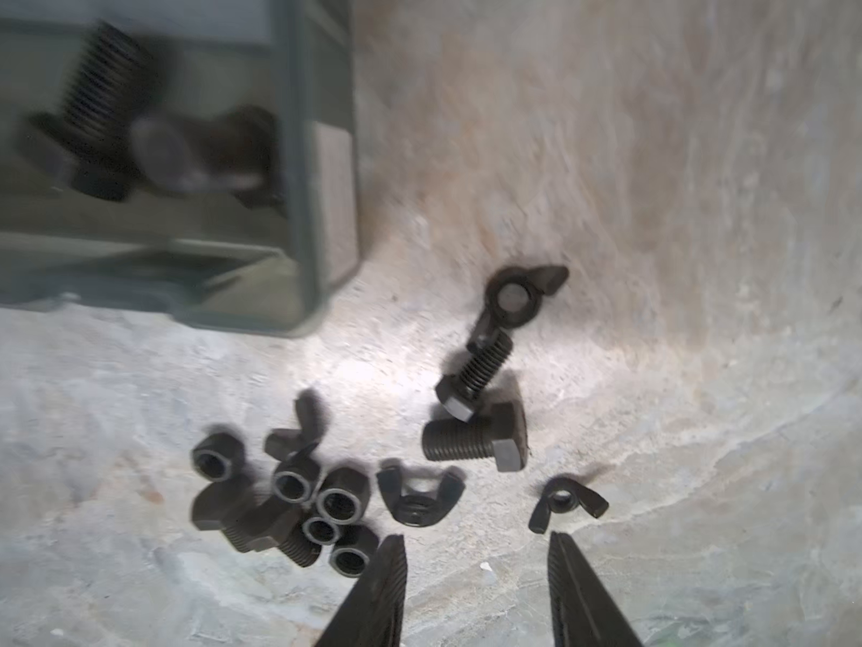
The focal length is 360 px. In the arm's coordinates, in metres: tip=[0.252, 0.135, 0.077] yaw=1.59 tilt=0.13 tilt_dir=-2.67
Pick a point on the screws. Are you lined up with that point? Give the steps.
Screws: at (98, 107)
Where the gripper would land: (490, 420)
Offset right in the picture ≈ -0.122 m
Offset up in the picture ≈ 0.105 m
Picture right, in the arm's axes = (cos(yaw), sin(yaw)) = (cos(1.59), sin(1.59)) = (-0.019, 1.000)
Picture up, in the arm's axes = (-sin(yaw), cos(yaw)) = (-1.000, -0.019)
Move = offset right · picture right + offset up · picture up = -0.122 · (-0.019, 1.000) + 0.105 · (-1.000, -0.019) = (-0.103, -0.124) m
Goal = tip + move = (0.252, 0.135) + (-0.103, -0.124) = (0.149, 0.011) m
Length of the move = √((-0.103)² + (-0.124)²) = 0.161 m
Lined up (within 0.02 m)? 0.161 ≥ 0.02, so no
